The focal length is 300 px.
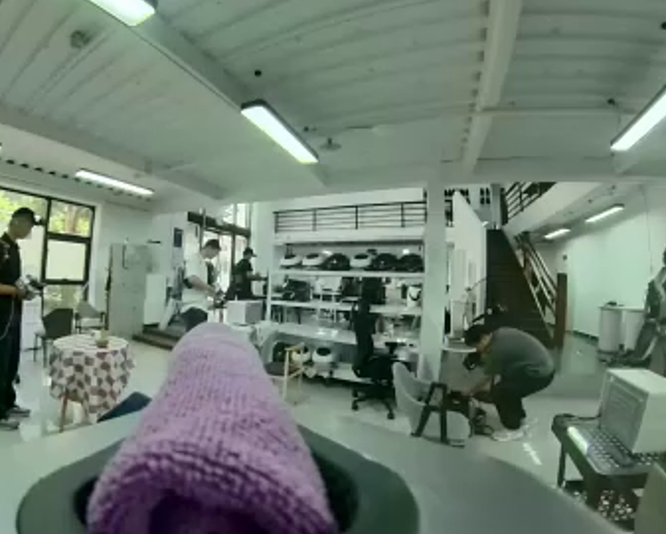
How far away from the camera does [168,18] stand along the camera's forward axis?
139.3 centimetres

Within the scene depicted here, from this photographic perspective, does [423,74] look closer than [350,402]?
Yes

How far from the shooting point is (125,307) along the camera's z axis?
186.19 inches

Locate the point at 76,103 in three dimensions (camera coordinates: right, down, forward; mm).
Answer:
(-2359, -1659, 1937)

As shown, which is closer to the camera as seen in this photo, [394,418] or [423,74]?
[423,74]

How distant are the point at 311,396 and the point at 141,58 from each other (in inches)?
153.85

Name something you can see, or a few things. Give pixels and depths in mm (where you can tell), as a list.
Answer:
- small table (91, 374): 1667 mm
- person crouches (508, 366)
- monitor (643, 410)
- purple knitted cloth (212, 455)

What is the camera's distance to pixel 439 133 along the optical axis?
3453 millimetres

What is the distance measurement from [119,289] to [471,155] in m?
5.979

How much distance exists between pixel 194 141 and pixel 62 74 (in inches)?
70.16

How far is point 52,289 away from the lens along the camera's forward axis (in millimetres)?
3754

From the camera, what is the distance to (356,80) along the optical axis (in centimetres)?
240.3

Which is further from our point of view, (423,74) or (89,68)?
(423,74)

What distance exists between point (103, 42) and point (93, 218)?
442.7cm

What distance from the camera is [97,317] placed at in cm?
395.6

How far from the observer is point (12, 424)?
4.546ft

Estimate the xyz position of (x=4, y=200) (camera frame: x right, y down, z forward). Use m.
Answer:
(-5.170, -1.115, 2.833)

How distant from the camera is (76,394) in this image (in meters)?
1.626
